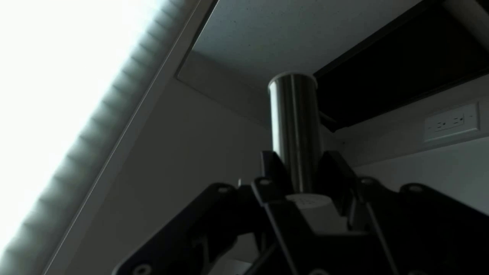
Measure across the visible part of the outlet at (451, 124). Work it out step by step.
Actual span ≈ 6.6 cm
Opposite edges: (448, 110), (454, 135)
Span in the image = √((454 − 448)² + (135 − 110)²) = 26 px
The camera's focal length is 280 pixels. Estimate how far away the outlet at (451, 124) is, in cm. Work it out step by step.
Distance = focal length × actual span / span in the image = 280 × 6.6 / 26 = 71.1 cm
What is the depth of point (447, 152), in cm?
67.5
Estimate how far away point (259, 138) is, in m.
0.868
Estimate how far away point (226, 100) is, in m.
0.831
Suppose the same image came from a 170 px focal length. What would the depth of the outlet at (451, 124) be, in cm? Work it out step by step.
Distance = focal length × actual span / span in the image = 170 × 6.6 / 26 = 43.2 cm
